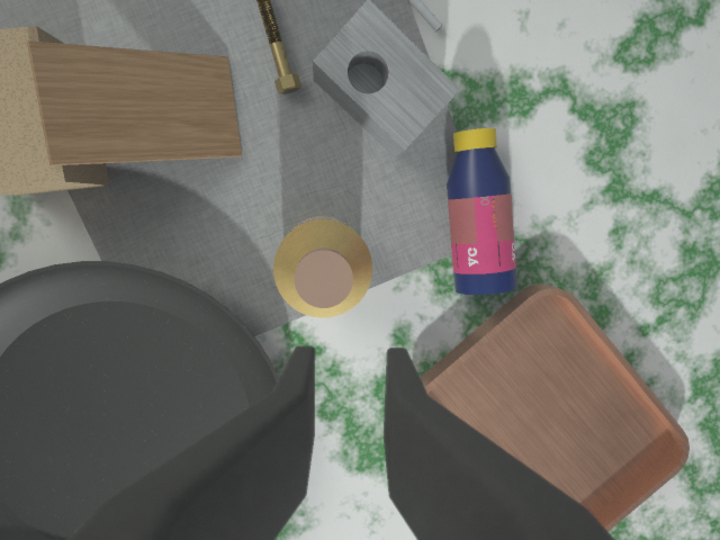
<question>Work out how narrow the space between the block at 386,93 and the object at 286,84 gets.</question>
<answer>10 mm</answer>
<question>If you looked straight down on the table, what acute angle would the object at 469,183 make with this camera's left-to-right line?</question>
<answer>84°</answer>
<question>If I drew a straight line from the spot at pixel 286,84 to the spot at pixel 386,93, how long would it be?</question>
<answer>79 mm</answer>
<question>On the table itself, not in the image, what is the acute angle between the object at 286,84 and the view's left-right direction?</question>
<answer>74°</answer>
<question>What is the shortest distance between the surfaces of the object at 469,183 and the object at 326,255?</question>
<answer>66 mm</answer>
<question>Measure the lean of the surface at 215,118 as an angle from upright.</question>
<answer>54°</answer>
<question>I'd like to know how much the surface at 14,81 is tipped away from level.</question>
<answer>0°</answer>
